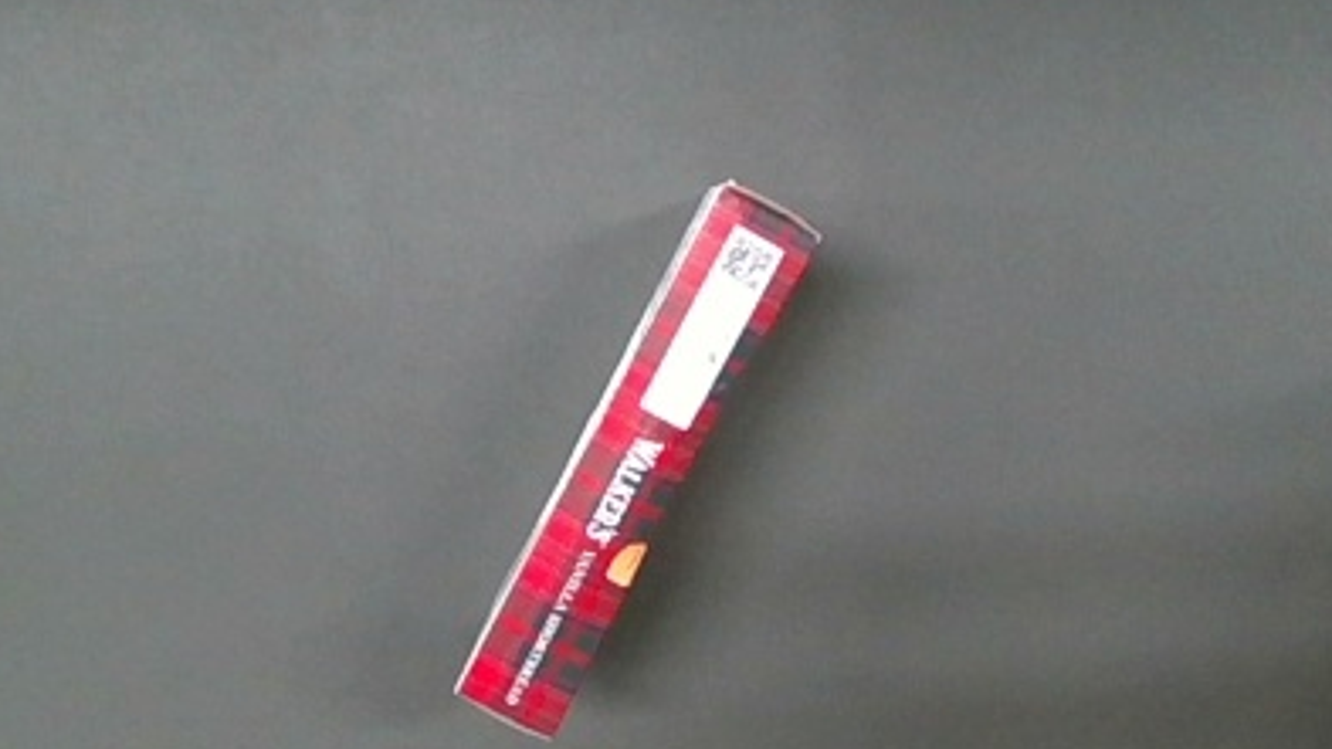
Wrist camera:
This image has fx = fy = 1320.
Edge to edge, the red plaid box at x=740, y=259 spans four centimetres.
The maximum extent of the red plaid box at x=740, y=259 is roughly twenty-two centimetres.
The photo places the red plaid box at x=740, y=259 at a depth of forty-seven centimetres.
